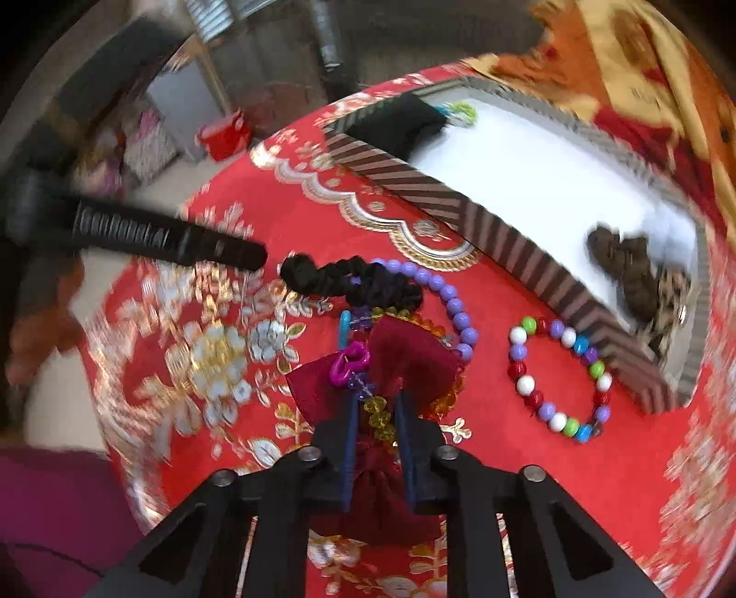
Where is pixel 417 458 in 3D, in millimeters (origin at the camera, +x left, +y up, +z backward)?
(-14, -40, -79)

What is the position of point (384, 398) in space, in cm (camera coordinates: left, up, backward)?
(-0.6, -3.0, -11.7)

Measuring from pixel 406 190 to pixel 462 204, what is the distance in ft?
0.168

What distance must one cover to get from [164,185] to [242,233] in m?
2.821

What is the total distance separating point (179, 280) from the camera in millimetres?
201

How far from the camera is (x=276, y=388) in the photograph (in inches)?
5.95

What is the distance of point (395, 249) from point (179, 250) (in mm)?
129

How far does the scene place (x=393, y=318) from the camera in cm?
13.4

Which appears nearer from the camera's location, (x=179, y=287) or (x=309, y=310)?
(x=309, y=310)

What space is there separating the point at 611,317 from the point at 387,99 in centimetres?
26.3

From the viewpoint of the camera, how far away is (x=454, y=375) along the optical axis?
0.388 ft

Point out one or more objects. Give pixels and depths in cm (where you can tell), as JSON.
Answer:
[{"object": "purple bead bracelet", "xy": [453, 305]}, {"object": "black scrunchie", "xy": [349, 280], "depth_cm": 14.8}, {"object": "dark red fabric bow", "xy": [405, 349], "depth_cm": 12.4}, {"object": "multicoloured bead bracelet", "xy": [520, 352]}]

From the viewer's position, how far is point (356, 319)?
14.1cm

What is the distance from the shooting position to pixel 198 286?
193mm

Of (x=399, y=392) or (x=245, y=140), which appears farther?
(x=245, y=140)

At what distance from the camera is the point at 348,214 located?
0.196 metres

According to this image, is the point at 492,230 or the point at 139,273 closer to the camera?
the point at 492,230

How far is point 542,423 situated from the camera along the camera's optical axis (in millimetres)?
122
